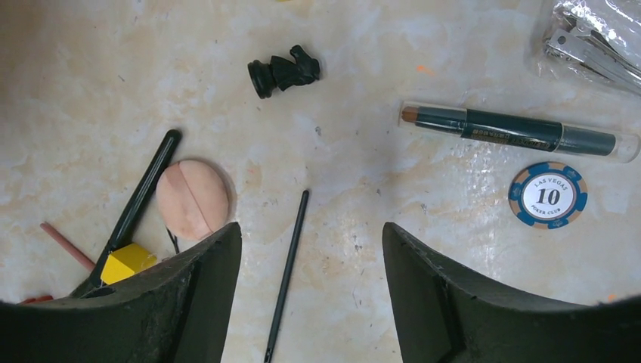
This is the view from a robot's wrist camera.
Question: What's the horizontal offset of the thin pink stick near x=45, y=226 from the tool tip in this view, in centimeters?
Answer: 23.8 cm left

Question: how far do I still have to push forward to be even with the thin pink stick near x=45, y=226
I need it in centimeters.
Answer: 7.5 cm

